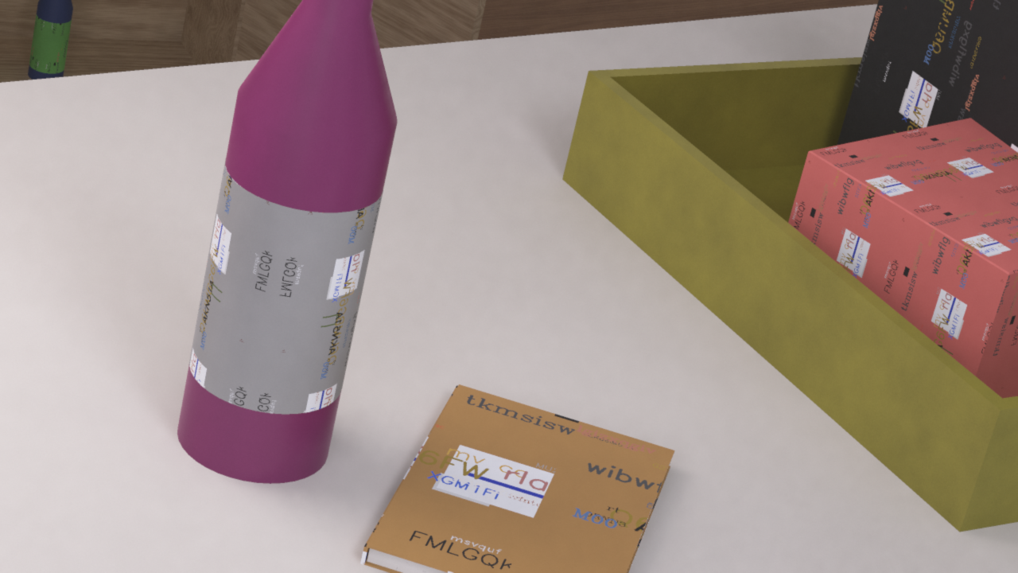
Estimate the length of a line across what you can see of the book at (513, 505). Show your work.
Actual span: about 12.0 cm
Endpoints: (406, 473), (639, 544)
Apparent span = sqrt((639 - 406)^2 + (544 - 473)^2) = 244 px
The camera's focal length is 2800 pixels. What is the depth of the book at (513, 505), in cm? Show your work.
Distance from the camera = focal length * actual span / apparent span = 2800 * 12.0 / 244 = 137.7 cm
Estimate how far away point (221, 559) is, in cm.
130.1
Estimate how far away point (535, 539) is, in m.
1.35
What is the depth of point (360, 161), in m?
1.30
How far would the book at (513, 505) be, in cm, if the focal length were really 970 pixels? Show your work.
Distance from the camera = focal length * actual span / apparent span = 970 * 12.0 / 244 = 47.7 cm
